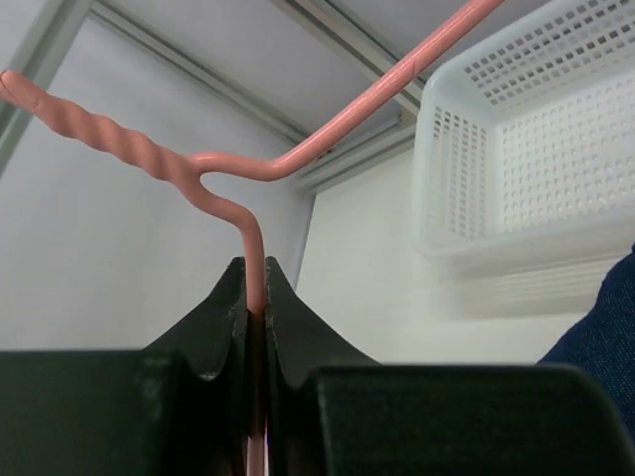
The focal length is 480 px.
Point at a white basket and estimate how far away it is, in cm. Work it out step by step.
Pixel: (526, 158)
Endpoints: (527, 15), (527, 262)
Span in pixels = 262 - 15 = 247 px
Actual span ≈ 26.2 cm
Depth = focal length × actual span / span in pixels = 480 × 26.2 / 247 = 50.9 cm
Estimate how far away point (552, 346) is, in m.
0.435
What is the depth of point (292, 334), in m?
0.087
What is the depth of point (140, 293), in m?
0.701
